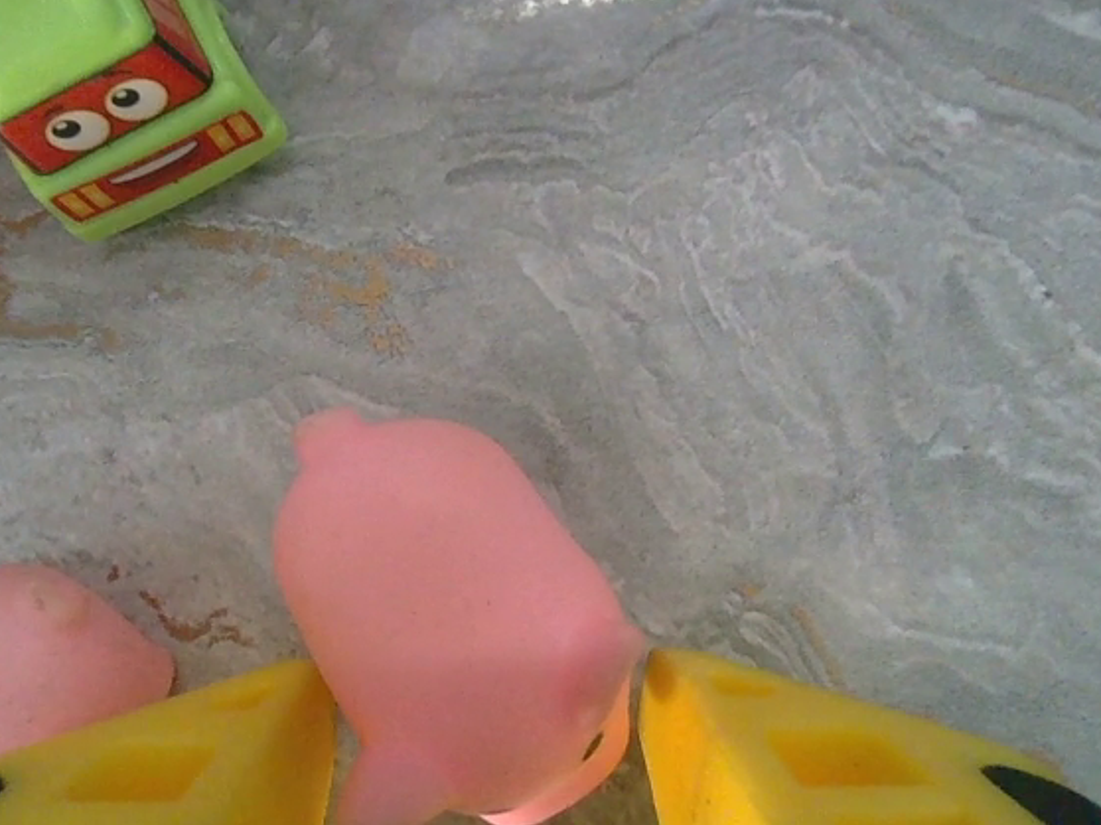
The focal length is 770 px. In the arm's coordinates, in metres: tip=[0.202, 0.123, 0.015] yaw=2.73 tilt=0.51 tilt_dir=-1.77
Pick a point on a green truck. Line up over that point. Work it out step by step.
Green truck: at (105, 74)
Spot straight below the gripper: (490, 691)
Offset right in the image ≈ -0.035 m
Offset up in the image ≈ 0.068 m
Image right, in the arm's axes = (cos(yaw), sin(yaw)) = (cos(2.73), sin(2.73)) = (-0.916, 0.400)
Image up, in the arm's axes = (-sin(yaw), cos(yaw)) = (-0.400, -0.916)
Move = offset right × image right + offset up × image up = -0.035 × (-0.916, 0.400) + 0.068 × (-0.400, -0.916) = (0.005, -0.076) m
Target = tip + move = (0.202, 0.123) + (0.005, -0.076) = (0.207, 0.047) m
Distance to move = √(0.005² + (-0.076)²) = 0.076 m
Lined up before moving (within 0.02 m)? 0.076 ≥ 0.02, so no
